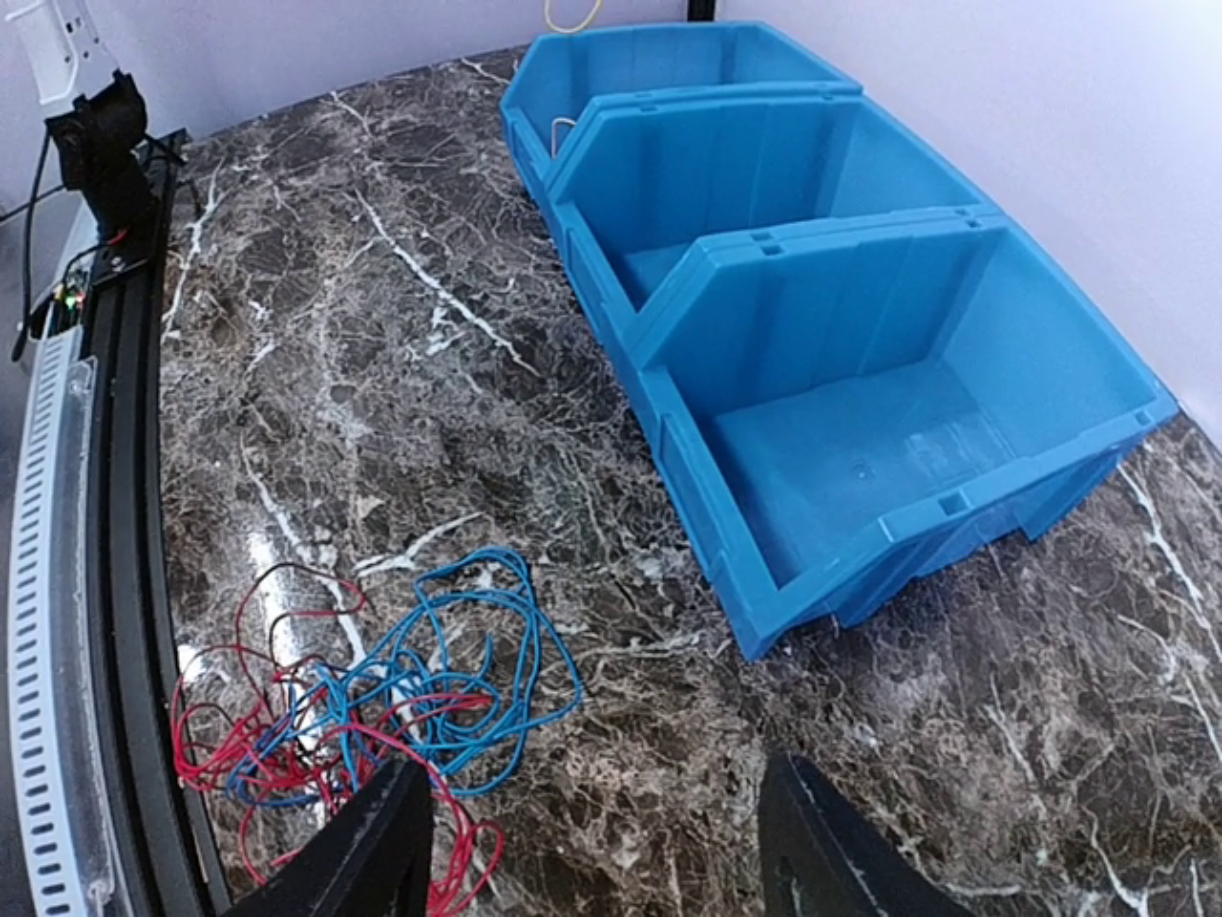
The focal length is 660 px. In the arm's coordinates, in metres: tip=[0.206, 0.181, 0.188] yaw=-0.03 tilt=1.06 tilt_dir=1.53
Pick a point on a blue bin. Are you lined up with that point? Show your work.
Blue bin: at (875, 400)
Going straight down, the gripper lands at: (583, 834)
Error right in the picture ≈ 0.173 m
Error up in the picture ≈ 0.231 m
Picture right, in the arm's axes = (cos(yaw), sin(yaw)) = (cos(-0.03), sin(-0.03)) = (1.000, -0.030)
Picture up, in the arm's axes = (-sin(yaw), cos(yaw)) = (0.030, 1.000)
Move = error right × picture right + error up × picture up = 0.173 × (1.000, -0.030) + 0.231 × (0.030, 1.000) = (0.180, 0.226) m
Target = tip + move = (0.206, 0.181) + (0.180, 0.226) = (0.386, 0.407) m
Length of the move = √(0.180² + 0.226²) = 0.289 m
Lined up (within 0.02 m)? 0.289 ≥ 0.02, so no
